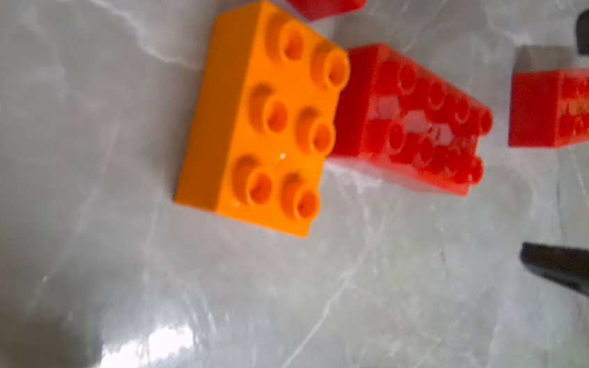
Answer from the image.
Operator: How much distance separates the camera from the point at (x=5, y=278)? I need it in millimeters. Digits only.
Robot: 89
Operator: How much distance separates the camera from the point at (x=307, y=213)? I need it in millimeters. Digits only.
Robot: 127
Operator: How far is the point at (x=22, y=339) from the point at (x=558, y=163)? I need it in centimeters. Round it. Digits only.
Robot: 29
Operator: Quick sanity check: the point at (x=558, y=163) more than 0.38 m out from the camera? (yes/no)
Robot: No
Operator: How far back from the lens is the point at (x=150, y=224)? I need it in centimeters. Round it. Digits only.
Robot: 11
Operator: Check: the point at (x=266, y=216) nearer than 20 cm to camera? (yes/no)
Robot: Yes
